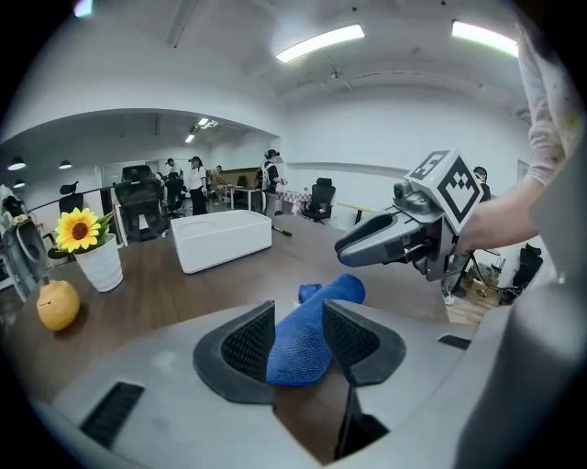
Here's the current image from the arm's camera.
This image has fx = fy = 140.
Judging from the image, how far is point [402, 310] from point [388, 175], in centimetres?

Roughly 259.3 cm

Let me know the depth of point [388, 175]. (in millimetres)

Roughly 2047 mm

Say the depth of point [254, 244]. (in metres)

Roughly 0.374 m

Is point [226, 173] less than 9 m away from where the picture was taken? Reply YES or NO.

YES

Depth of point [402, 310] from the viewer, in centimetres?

Roughly 20.5 cm

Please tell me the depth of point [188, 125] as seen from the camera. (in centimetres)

Roughly 298.7 cm

